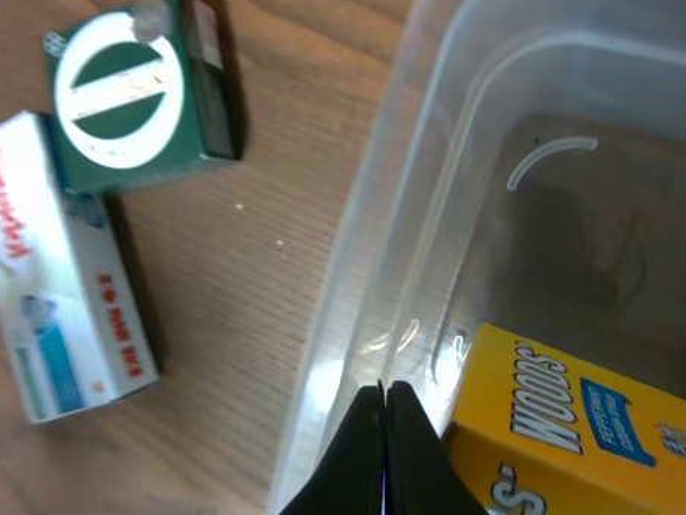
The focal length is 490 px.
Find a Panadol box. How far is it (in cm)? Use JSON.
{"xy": [61, 296], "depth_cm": 19.2}
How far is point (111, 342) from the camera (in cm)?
19.4
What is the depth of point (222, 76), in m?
0.19
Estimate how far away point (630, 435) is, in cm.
9.9
